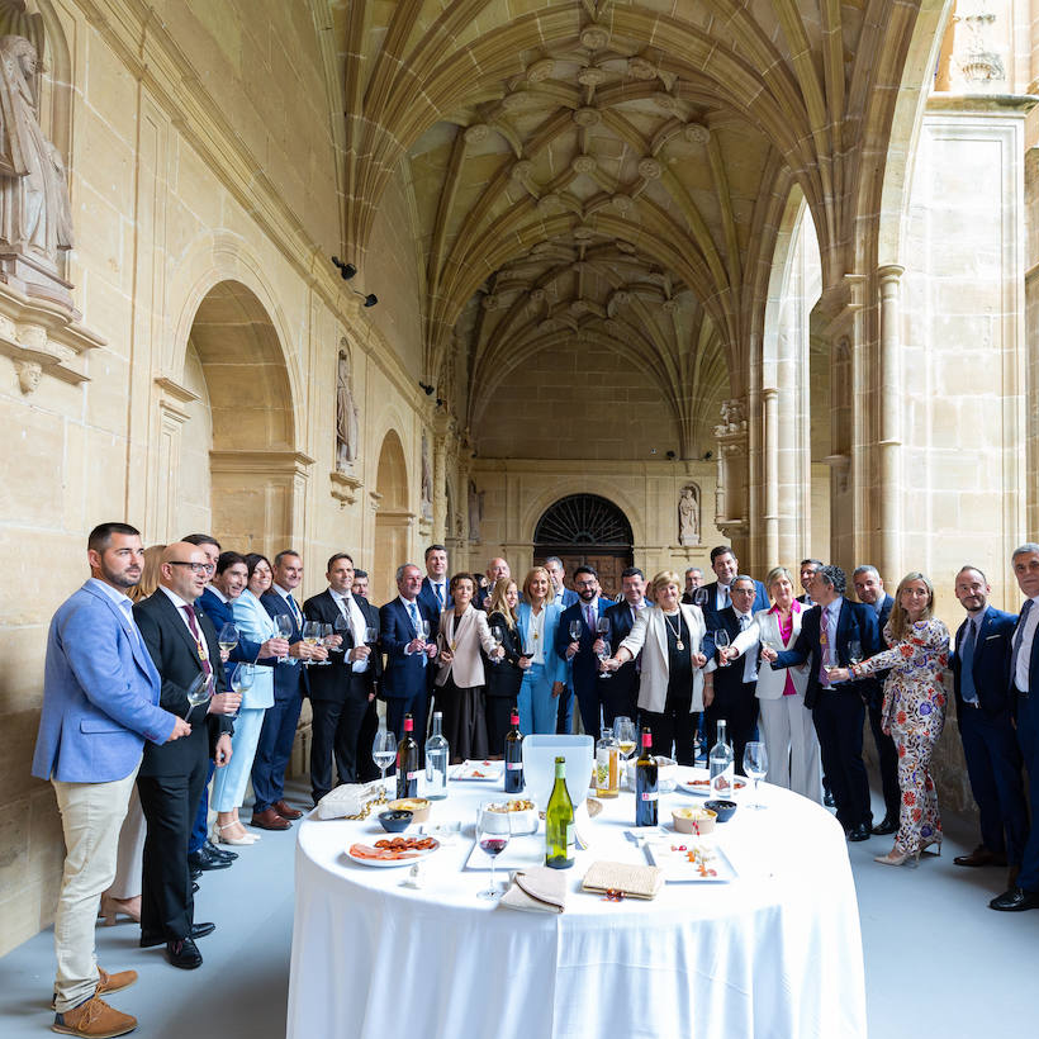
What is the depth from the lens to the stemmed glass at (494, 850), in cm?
224.8
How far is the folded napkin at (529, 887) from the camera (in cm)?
180.9
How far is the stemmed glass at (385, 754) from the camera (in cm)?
264.6
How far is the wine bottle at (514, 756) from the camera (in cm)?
272.7
